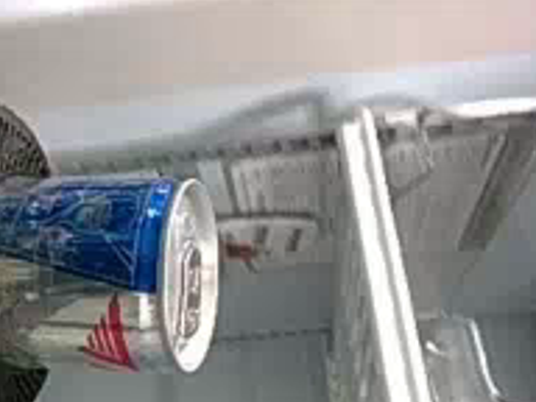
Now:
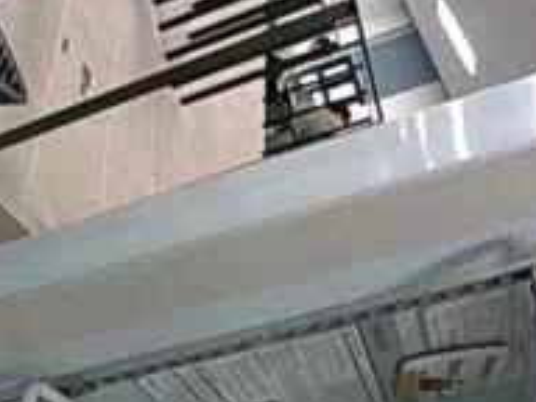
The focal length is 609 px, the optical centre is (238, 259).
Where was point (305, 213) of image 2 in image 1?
[94, 15]
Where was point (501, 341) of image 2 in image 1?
[309, 215]
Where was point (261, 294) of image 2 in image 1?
[47, 112]
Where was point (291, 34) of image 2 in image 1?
out of view
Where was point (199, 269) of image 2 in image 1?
out of view
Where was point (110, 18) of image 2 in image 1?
out of view
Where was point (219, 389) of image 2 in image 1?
hidden
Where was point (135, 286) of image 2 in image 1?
out of view
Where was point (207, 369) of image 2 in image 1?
out of view
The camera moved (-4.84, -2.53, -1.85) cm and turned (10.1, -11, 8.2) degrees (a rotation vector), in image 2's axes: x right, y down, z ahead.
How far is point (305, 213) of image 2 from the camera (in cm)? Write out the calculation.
Match in image 1: (94, 15)
Lens distortion: small
With the camera's turn undone = (94, 15) rotated by (-10.1, 11, -8.2) degrees = (194, 150)
Disparity in x = 194 - 305 = -111 px
Pixels from centre = 194 - 238 = -44 px
Depth = (focal length * move right - pixels from centre * move ahead) / disparity = (609 * (-4.84) - (-44) * (-1.85)) / (-111) = (-2947.56 - 81.4) / (-111) = -3028.96 / (-111) = 27.3 cm
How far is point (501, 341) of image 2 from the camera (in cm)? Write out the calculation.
Match in image 1: (309, 215)
Lens distortion: small
With the camera's turn undone = (309, 215) rotated by (-10.1, 11, -8.2) degrees = (432, 304)
Disparity in x = 432 - 501 = -69 px
Pixels from centre = 432 - 238 = 194 px
Depth = (focal length * move right - pixels from centre * move ahead) / disparity = (609 * (-4.84) - 194 * (-1.85)) / (-69) = (-2947.56 - (-358.9)) / (-69) = -2588.66 / (-69) = 37.5 cm
